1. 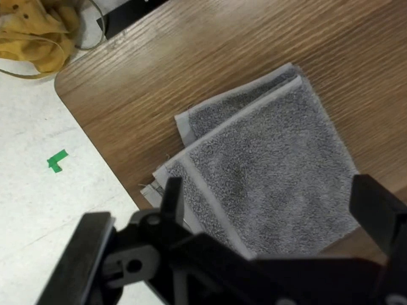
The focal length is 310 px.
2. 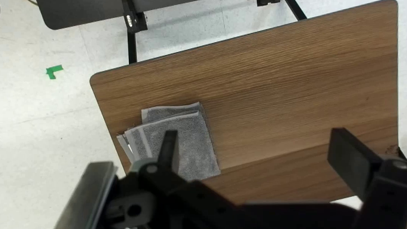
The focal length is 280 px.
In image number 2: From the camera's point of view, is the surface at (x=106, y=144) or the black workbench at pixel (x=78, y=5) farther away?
the surface at (x=106, y=144)
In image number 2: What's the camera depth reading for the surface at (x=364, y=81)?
581 millimetres
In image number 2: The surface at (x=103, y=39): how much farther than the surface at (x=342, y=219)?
1089 millimetres
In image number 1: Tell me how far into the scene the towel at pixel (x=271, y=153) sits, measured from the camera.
290 millimetres
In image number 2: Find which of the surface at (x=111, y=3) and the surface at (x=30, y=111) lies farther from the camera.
the surface at (x=30, y=111)
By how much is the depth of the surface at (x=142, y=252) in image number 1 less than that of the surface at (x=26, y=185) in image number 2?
1312 millimetres
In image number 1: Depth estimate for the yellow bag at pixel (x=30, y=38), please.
848 millimetres
